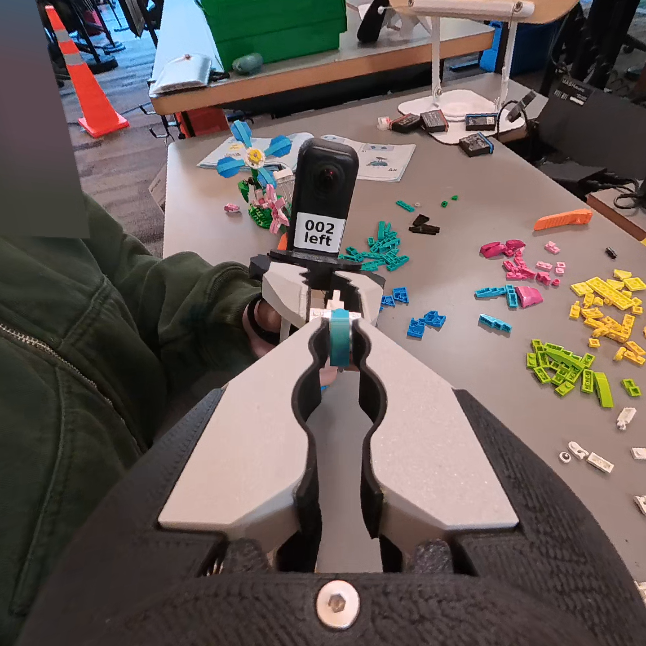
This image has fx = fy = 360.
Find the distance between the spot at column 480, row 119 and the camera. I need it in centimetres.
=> Somewhere near 67.3 cm.
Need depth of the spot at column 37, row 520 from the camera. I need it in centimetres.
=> Somewhere near 17.0 cm.
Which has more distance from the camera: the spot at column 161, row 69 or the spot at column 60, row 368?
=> The spot at column 161, row 69 lies farther out.
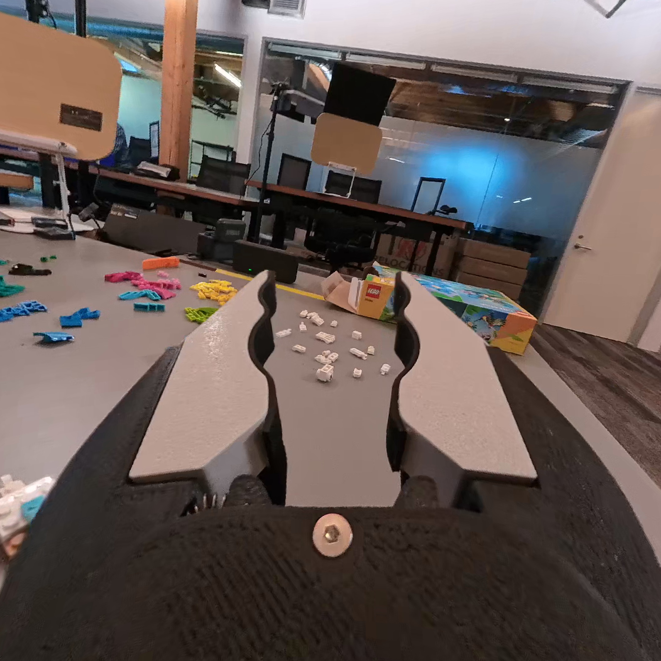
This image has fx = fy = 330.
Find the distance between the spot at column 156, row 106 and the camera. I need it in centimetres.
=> Somewhere near 398.6 cm.
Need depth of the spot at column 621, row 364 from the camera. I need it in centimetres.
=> Somewhere near 286.4 cm.
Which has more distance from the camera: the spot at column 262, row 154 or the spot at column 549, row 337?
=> The spot at column 262, row 154 lies farther out.
